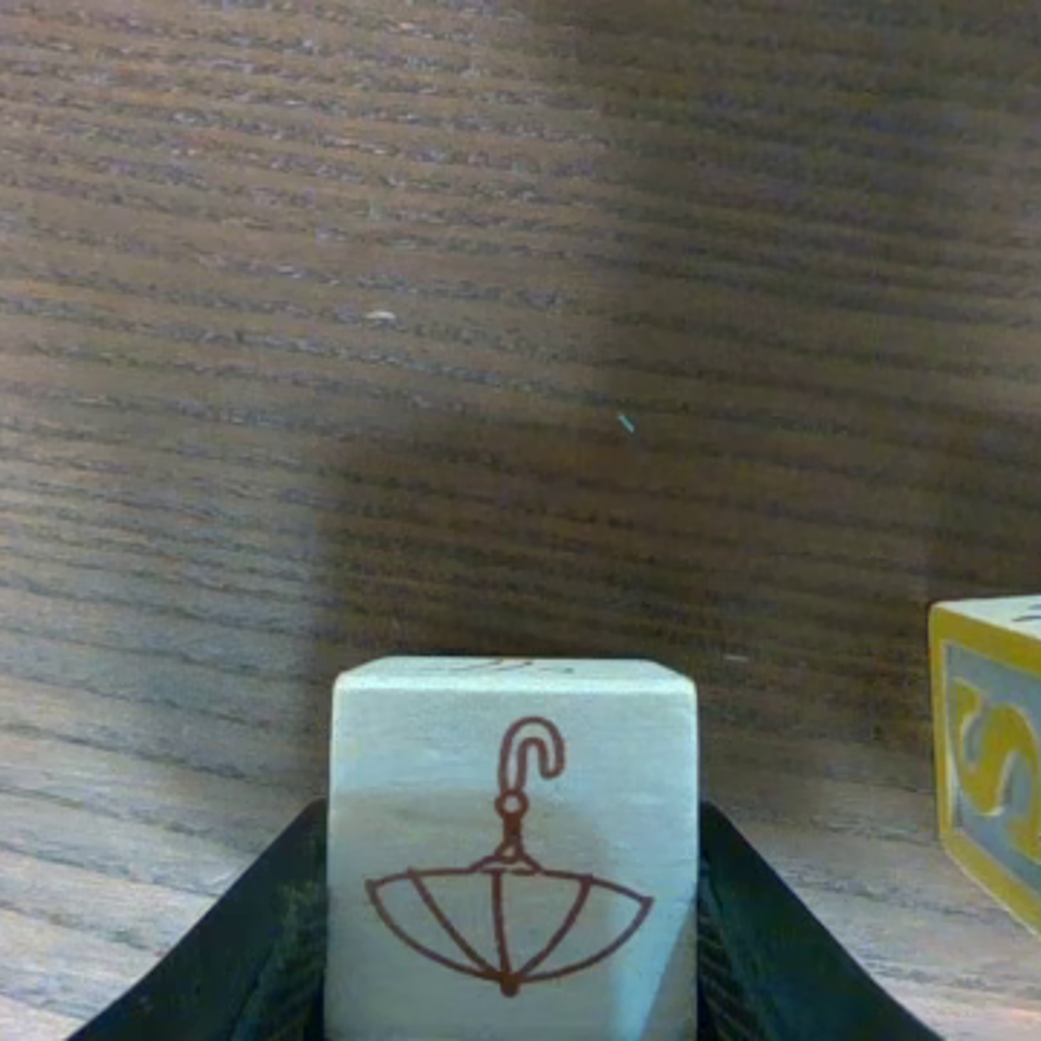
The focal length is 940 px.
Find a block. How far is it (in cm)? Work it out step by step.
Pixel: (516, 761)
Opposite edges: (330, 847), (694, 853)
Span in pixels = √((694 - 330)² + (853 - 847)²) = 364 px
Real span ≈ 2.9 cm
Distance = focal length × real span / span in pixels = 940 × 2.9 / 364 = 7.5 cm
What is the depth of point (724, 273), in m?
0.110
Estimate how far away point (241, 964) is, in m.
0.063
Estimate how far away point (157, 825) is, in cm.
11.5
